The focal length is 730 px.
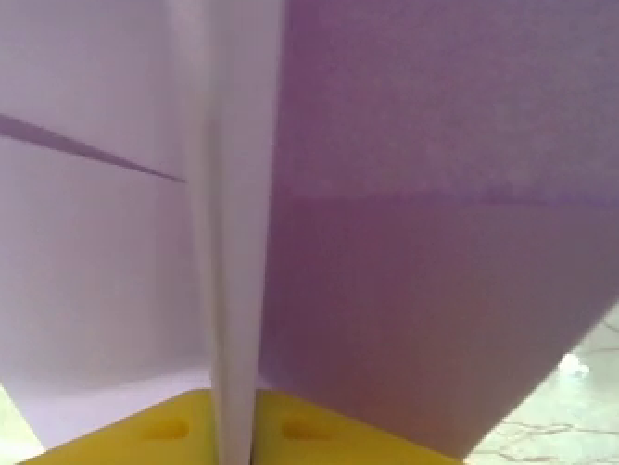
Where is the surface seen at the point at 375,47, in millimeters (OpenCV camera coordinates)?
(8, -23, 89)

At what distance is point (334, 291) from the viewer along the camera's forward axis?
0.103 metres

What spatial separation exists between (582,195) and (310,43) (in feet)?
0.130

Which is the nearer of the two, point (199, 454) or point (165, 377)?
point (199, 454)

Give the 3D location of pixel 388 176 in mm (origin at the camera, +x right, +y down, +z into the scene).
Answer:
(10, -7, 96)

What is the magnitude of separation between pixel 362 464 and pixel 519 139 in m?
0.044

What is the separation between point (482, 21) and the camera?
0.087 m

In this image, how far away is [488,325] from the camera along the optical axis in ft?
0.342

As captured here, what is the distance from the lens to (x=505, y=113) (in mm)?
92

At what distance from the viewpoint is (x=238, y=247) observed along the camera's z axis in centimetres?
10.3

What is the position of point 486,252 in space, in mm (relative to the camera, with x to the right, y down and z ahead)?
(23, 2, 100)

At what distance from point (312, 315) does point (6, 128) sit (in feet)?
0.165

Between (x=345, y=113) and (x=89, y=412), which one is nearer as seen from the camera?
(x=345, y=113)

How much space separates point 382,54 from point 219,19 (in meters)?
0.021

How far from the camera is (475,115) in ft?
0.302

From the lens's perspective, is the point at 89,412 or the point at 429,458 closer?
the point at 429,458

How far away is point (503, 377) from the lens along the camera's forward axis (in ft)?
0.360

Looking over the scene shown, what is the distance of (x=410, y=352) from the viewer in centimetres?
10.6

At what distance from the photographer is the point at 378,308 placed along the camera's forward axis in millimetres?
104
